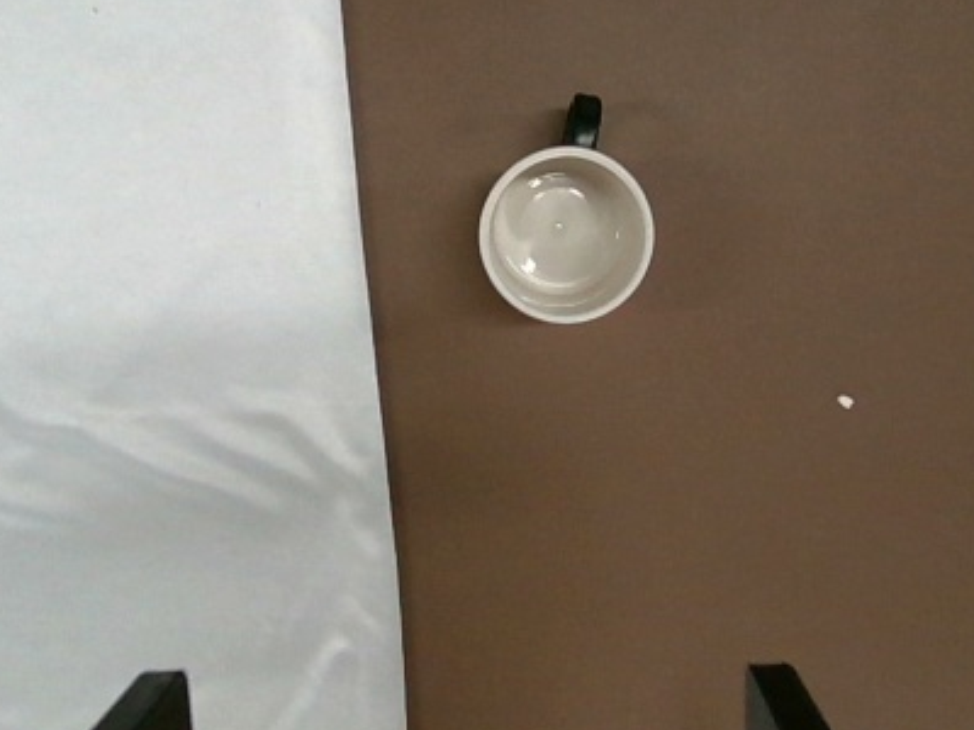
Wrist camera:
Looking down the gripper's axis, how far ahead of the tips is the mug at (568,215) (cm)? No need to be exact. Roughly 44 centimeters ahead of the tips.
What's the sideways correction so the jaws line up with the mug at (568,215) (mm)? 36 millimeters right, approximately.
